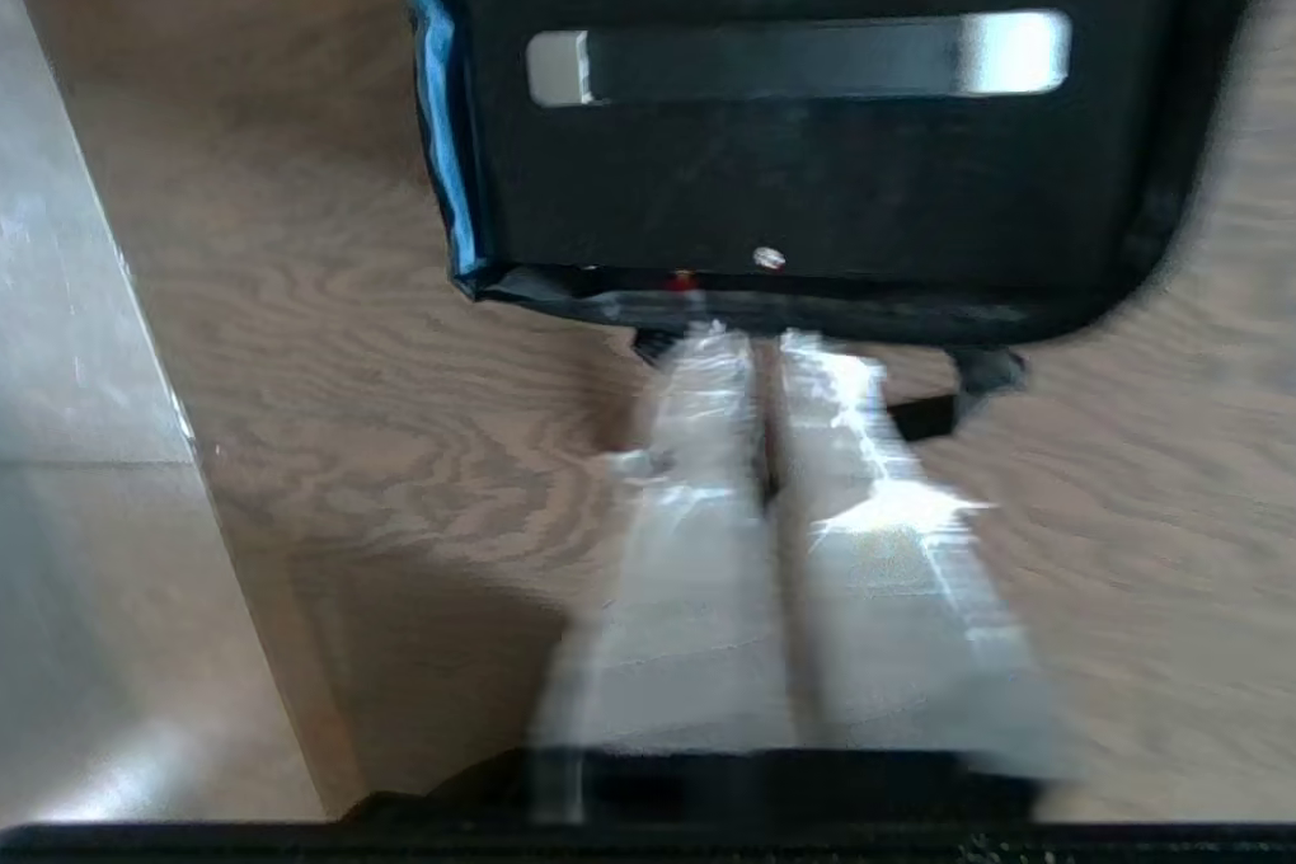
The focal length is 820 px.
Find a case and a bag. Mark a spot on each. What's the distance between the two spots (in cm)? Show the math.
Case: pixel (798, 178), depth ≈ 31.9 cm
Bag: pixel (1153, 202), depth ≈ 28.0 cm
Gap in the image plane ≈ 11.9 cm
Depth gap = 31.9 - 28.0 = 3.9 cm
Total distance = √(gap in the image plane² + depth gap²) = √(11.9² + 3.9²) = 12.5 cm
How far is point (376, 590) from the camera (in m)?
0.692
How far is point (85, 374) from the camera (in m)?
0.708
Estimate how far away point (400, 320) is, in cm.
58.8
